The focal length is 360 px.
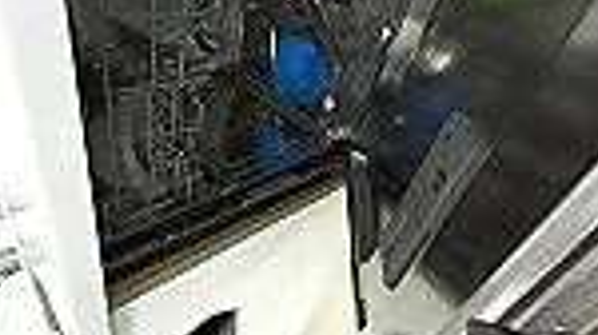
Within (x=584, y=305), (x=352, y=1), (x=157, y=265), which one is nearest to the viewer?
(x=584, y=305)

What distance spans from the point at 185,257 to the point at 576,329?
493 millimetres

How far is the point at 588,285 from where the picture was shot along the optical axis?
195 mm

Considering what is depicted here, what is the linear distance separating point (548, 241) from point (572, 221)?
19 mm

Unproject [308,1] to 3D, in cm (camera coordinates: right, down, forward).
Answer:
(2.1, -35.1, 76.3)

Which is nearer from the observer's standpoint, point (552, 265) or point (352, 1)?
point (552, 265)

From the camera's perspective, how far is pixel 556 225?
0.654ft

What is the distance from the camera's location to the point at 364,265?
523 mm

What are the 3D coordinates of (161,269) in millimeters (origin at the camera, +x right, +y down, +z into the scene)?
(-206, 153, 538)

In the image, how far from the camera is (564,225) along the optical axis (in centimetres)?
19.5

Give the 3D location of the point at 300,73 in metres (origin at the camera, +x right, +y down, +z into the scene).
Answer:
(0.004, -0.214, 0.821)

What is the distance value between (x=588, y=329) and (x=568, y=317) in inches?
0.41

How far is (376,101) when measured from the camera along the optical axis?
72.1 centimetres

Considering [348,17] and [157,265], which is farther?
[348,17]

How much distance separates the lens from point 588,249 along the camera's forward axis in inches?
7.41

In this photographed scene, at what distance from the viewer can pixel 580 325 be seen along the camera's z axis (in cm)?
20.6

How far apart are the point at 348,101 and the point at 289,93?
5.78 inches

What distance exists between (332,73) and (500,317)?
0.648m

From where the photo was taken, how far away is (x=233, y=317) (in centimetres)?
11.0

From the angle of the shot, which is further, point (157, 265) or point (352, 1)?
point (352, 1)

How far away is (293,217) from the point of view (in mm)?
753

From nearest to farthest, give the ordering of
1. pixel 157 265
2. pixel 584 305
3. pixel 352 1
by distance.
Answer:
pixel 584 305, pixel 157 265, pixel 352 1

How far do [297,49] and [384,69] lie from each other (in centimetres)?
22.5
